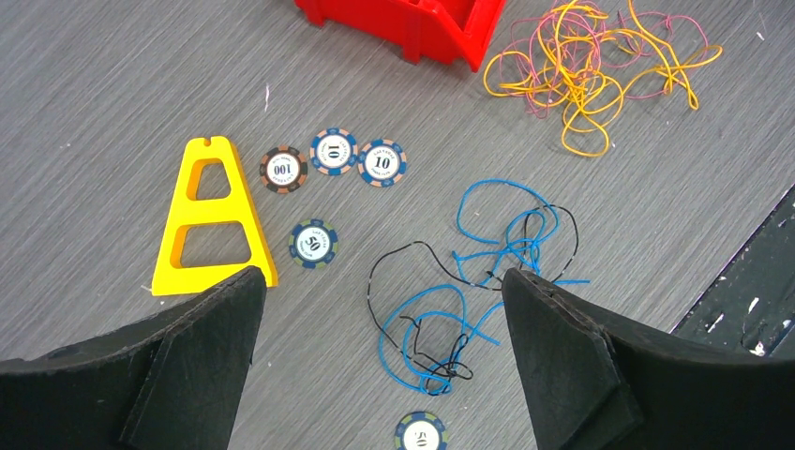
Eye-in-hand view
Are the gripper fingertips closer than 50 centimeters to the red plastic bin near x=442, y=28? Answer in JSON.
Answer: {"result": true}
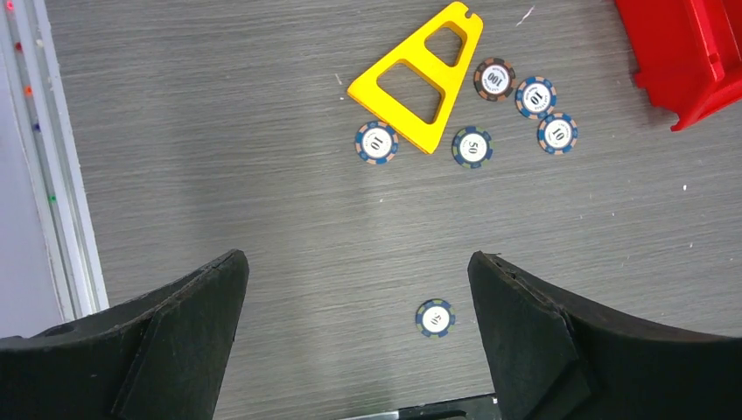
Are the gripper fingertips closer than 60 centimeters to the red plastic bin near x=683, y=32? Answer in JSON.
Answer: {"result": true}
